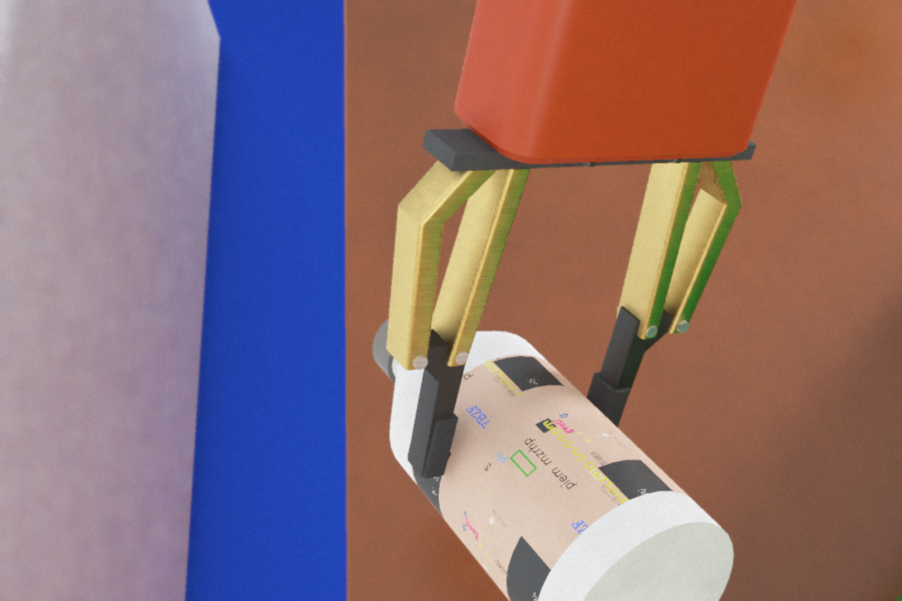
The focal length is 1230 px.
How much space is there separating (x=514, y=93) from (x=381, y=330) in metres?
0.166

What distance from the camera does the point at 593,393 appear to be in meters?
0.444

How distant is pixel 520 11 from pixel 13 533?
2.257 feet

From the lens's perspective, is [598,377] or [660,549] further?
[598,377]

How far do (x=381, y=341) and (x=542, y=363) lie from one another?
0.074 m

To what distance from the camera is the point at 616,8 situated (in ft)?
1.072

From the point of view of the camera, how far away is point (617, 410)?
441 mm

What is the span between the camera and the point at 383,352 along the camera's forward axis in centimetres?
47.5

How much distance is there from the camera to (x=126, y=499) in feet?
3.759

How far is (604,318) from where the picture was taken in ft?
2.042

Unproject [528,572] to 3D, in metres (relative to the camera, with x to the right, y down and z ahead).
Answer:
(0.024, 0.083, 0.374)

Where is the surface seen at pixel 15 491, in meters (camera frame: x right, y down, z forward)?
(-0.315, 0.138, 0.887)

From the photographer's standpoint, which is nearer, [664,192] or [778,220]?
[664,192]

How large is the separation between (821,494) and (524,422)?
231mm

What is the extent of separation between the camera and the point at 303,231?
155.3cm

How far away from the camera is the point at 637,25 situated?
334mm

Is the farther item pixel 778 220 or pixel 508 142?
pixel 778 220
